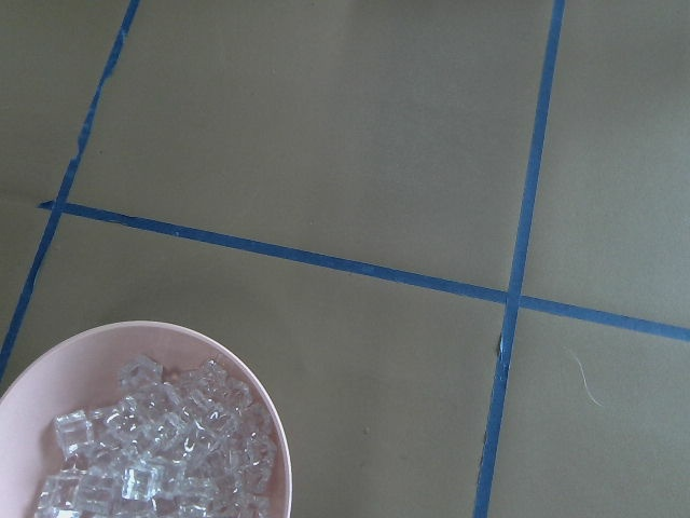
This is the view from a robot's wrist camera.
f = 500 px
From the camera, the point at (11, 278) is more distant than the point at (433, 501) by 2.2 in.
distance from the point at (433, 501) to the point at (126, 75) is roughly 18.1 in
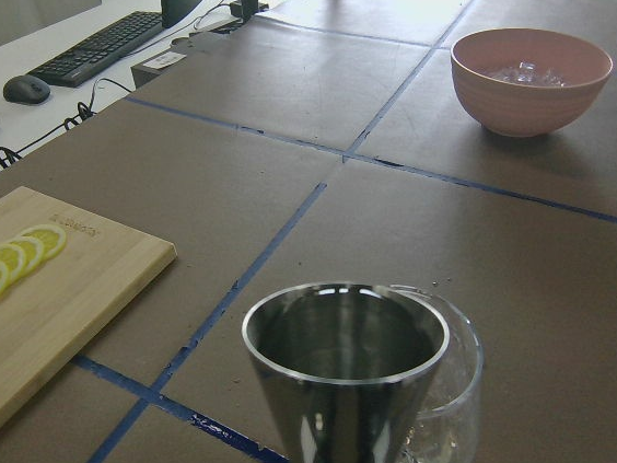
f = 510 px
From the camera, the point at (84, 80) is more distant than the point at (508, 314) by 25.9 in.
distance from the point at (470, 284) to the point at (111, 35) is roughly 46.0 in
